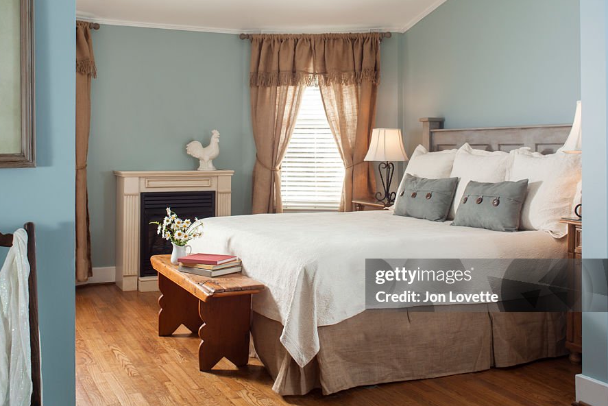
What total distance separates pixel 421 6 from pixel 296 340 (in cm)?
388

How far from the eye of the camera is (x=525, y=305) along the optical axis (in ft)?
11.8

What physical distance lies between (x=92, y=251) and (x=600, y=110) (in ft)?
14.5

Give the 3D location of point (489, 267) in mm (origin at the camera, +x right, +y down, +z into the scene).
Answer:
(1007, 351, 3484)

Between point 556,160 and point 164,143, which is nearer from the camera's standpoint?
point 556,160

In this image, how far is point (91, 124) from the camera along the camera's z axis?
5.64 metres

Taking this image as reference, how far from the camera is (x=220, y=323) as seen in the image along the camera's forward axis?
344cm

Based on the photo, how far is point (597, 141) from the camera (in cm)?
290

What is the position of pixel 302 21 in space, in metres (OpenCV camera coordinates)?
(-0.01, -1.70, 6.04)

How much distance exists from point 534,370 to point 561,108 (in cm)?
193

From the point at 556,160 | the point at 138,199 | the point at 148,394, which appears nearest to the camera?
the point at 148,394

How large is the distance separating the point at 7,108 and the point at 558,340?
314 centimetres

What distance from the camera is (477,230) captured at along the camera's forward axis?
3.85 metres

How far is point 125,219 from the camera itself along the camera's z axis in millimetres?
5509

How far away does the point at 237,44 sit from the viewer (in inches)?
243

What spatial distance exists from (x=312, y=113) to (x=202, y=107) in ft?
3.52

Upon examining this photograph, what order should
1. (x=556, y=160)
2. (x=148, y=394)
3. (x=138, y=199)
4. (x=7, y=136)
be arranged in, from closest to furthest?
(x=7, y=136) → (x=148, y=394) → (x=556, y=160) → (x=138, y=199)

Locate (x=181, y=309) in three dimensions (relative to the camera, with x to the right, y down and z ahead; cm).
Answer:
(-80, 70, 417)

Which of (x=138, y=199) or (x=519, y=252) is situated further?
(x=138, y=199)

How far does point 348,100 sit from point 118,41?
7.17ft

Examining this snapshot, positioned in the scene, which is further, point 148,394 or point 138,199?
point 138,199

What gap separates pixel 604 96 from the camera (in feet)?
9.37

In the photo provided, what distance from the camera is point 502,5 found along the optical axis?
16.5 feet
